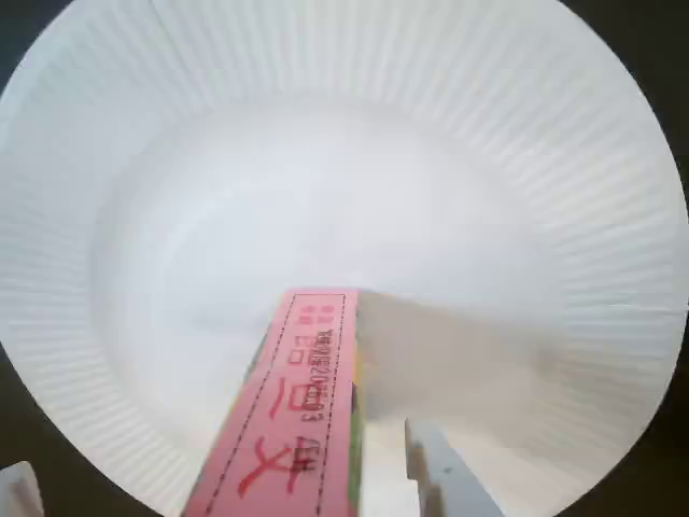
The spot at x=654, y=474 is at a depth of 17 cm.
